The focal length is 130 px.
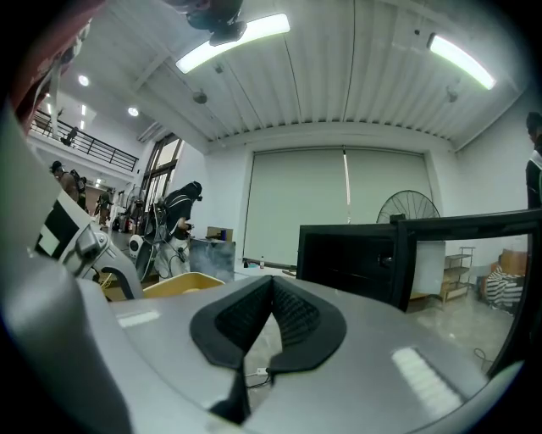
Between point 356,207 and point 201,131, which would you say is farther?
point 201,131

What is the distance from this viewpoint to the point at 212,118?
191.8 centimetres

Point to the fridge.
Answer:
[356, 258]

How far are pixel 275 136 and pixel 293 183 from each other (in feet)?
3.060

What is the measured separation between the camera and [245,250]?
2199 millimetres

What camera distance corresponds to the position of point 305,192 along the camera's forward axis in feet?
6.857

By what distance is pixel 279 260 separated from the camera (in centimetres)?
201.7

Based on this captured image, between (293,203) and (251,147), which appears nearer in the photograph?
(293,203)

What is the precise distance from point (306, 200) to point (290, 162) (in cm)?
79.9

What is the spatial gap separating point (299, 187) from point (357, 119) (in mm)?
1643

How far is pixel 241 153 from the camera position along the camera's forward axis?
7.892 ft

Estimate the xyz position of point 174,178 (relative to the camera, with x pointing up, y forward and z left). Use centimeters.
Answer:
(98.6, 296.3, 274.2)

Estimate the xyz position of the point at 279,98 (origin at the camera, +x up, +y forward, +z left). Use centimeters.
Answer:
(172.9, 153.0, -10.7)

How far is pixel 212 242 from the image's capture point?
5.182 ft

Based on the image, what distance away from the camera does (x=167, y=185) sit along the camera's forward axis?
3410 mm

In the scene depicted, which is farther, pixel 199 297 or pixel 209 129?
pixel 209 129

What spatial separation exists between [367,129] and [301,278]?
2.612 metres

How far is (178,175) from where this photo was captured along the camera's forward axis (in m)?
2.920
